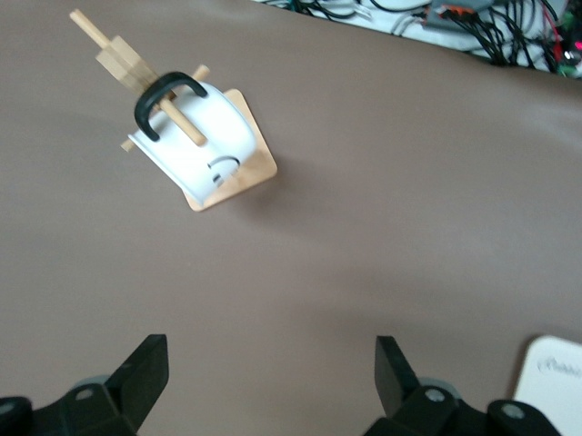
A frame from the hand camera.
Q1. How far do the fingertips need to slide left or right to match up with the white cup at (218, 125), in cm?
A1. Roughly 6 cm left.

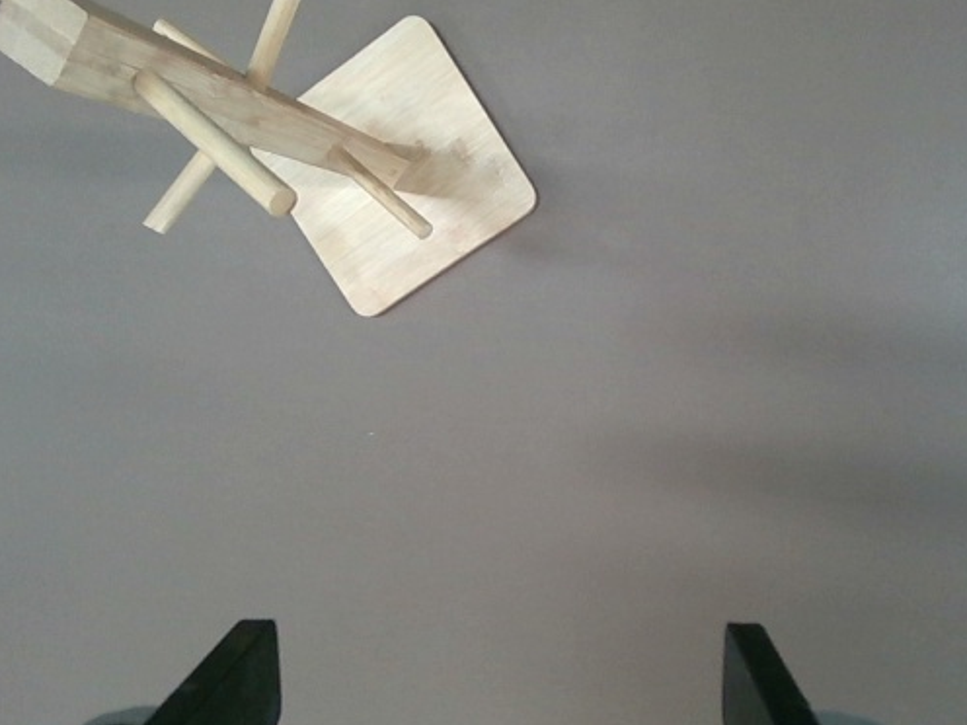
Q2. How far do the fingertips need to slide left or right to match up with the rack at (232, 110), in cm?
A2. Roughly 12 cm left.

